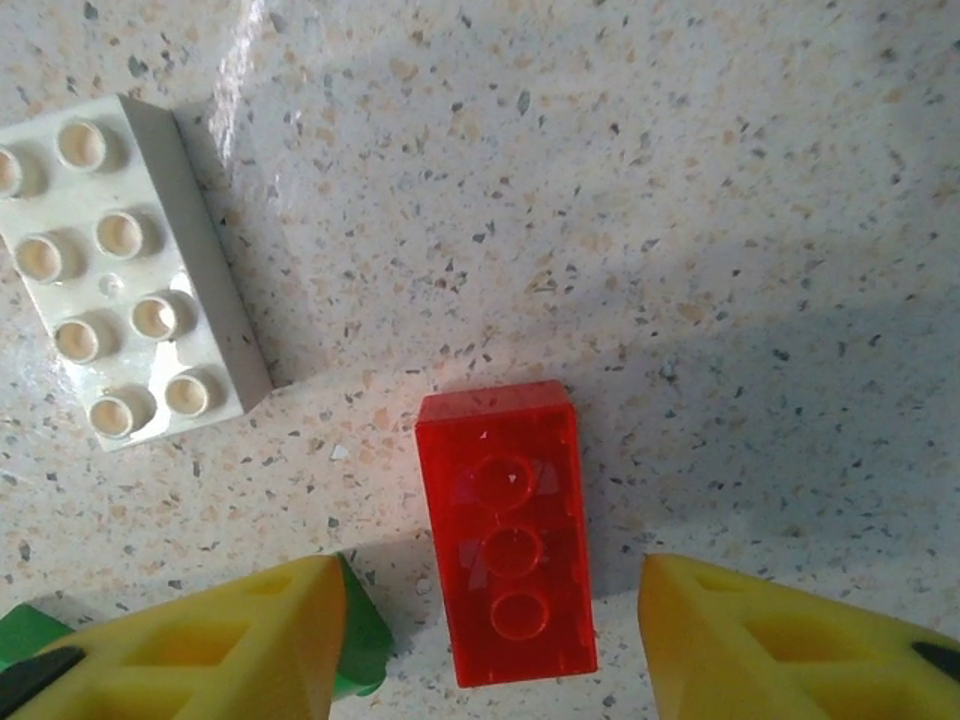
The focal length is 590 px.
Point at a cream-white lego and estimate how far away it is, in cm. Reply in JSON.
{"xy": [128, 270], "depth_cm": 11.6}
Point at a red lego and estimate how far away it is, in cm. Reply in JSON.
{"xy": [507, 552], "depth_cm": 12.3}
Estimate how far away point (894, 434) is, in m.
0.143
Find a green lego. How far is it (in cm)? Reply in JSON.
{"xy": [362, 654], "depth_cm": 13.9}
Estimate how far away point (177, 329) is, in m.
0.114
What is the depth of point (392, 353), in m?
0.136
